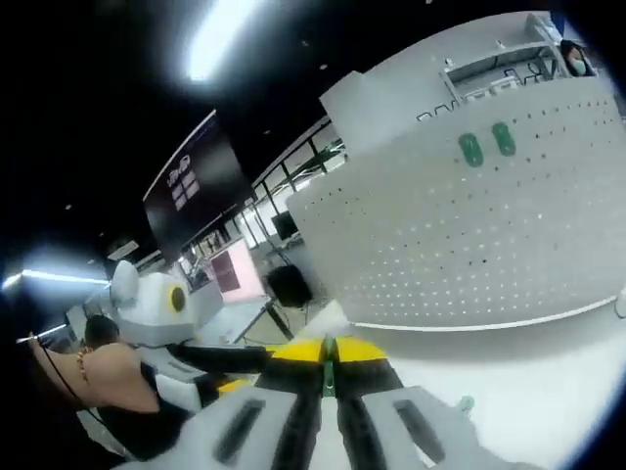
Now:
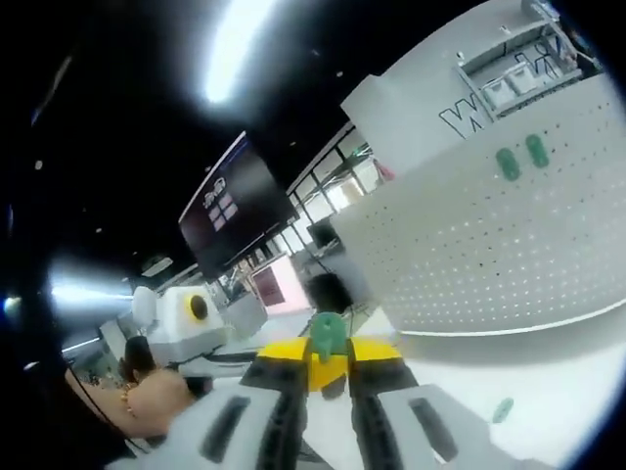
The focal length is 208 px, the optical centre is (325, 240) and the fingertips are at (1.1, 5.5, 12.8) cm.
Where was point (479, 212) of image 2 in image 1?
[438, 198]
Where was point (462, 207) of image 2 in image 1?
[420, 191]
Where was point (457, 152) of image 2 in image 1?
[418, 133]
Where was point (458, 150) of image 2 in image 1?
[419, 131]
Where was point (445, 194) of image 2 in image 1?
[403, 177]
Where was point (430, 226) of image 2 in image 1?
[388, 211]
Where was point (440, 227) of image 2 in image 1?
[397, 212]
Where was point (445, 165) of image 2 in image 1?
[405, 147]
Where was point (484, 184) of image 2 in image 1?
[444, 168]
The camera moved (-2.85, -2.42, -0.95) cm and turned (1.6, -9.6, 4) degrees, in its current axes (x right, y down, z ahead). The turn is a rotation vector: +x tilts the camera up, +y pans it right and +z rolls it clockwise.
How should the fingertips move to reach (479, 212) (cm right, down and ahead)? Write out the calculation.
Match in image 1: (438, 198)
Lens distortion: too large to triangulate
Depth ≈ 24.2 cm
Right of the camera ≈ 22.7 cm
Down from the camera ≈ -4.0 cm
Offset = (right, down, depth) − fingertips = (22.7, -4.0, 24.2) − (1.1, 5.5, 12.8) = (21.6, -9.5, 11.4) cm
If I closed now, would that point be between the fingertips? no
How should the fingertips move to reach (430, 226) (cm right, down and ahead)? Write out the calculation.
Match in image 1: (388, 211)
Lens distortion: small
Without the rotation = (388, 211) rotated by (-1.6, 9.6, -4) degrees = (426, 209)
Disparity in y = 209 − 226 = -17 px
Pixels from centre = 209 − 240 = -31 px
Depth = (focal length × move down − pixels from centre × move ahead) / disparity = (208 × (-2.42) − (-31) × (-0.95)) / (-17) = (-503.36 − 29.45) / (-17) = -532.81 / (-17) = 31.3 cm
Right of the camera ≈ 17.5 cm
Down from the camera ≈ -2.3 cm
Offset = (right, down, depth) − fingertips = (17.5, -2.3, 31.3) − (1.1, 5.5, 12.8) = (16.4, -7.8, 18.5) cm
If I closed now, would that point be between the fingertips? no
